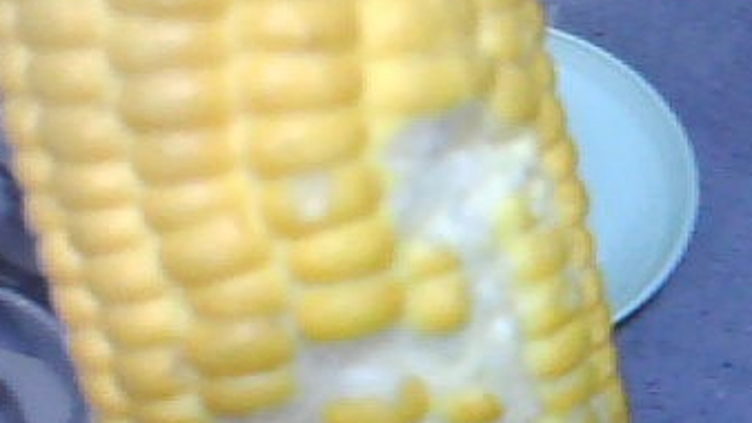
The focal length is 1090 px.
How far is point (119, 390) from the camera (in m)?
0.084
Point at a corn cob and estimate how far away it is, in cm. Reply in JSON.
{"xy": [276, 81], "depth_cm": 7.5}
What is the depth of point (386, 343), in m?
0.080
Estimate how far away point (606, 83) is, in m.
0.535
